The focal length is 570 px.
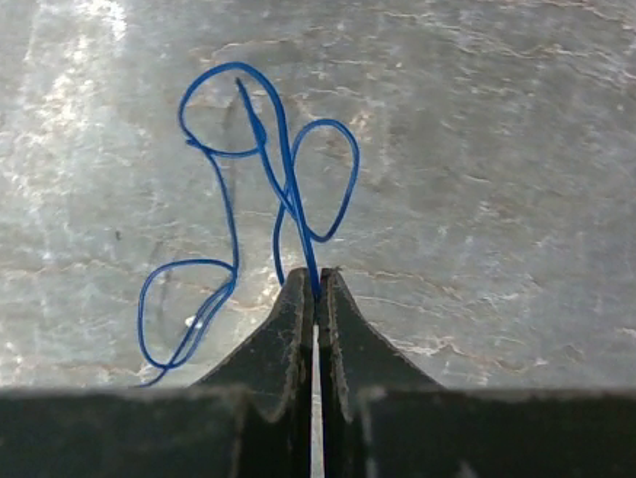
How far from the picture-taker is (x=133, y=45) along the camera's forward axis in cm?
20.5

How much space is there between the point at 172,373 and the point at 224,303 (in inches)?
1.66

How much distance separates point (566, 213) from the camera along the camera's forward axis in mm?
236

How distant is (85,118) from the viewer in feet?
0.70

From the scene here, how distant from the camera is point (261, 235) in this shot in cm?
23.3

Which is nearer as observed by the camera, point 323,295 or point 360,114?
point 323,295

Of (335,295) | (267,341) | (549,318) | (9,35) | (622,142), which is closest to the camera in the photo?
(267,341)

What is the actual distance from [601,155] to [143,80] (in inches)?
7.19

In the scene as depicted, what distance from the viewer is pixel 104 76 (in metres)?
0.21

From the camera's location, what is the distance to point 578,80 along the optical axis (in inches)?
8.50

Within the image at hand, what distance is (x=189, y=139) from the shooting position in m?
0.22

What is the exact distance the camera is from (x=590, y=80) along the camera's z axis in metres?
0.22

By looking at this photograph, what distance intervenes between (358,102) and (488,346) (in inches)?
4.90

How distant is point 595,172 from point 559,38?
0.06 meters

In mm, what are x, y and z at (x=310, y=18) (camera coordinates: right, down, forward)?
(-3, -80, 204)

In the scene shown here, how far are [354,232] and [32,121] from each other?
131 mm

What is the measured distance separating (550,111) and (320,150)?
0.301ft

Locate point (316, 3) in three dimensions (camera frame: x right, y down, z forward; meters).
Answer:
(0.000, -0.085, 0.202)

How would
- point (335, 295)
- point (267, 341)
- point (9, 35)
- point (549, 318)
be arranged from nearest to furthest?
1. point (267, 341)
2. point (335, 295)
3. point (9, 35)
4. point (549, 318)

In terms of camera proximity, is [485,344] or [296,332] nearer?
[296,332]

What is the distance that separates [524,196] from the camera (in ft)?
0.76

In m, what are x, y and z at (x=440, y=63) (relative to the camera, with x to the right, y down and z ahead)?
(0.046, -0.066, 0.212)
